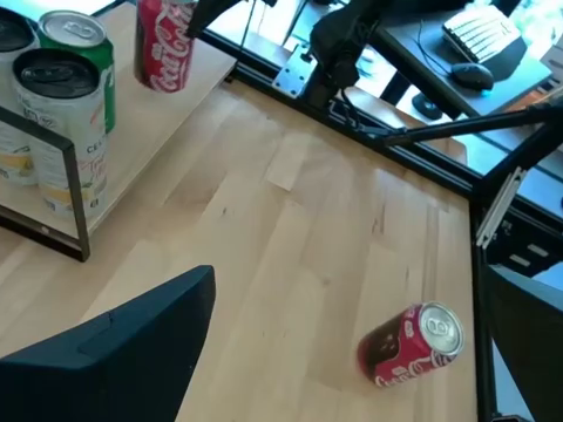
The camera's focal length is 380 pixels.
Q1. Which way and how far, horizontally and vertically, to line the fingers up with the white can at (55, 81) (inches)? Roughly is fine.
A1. left 8 in / up 2 in

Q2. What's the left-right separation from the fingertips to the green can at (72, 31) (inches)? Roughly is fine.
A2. left 9 in

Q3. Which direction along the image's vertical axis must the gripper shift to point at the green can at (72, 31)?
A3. up

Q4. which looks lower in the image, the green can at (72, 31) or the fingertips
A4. the fingertips

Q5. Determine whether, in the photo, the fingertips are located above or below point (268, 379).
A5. above

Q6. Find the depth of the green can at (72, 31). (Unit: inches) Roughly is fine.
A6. 13 in

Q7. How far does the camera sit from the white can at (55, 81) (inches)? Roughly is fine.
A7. 11 in

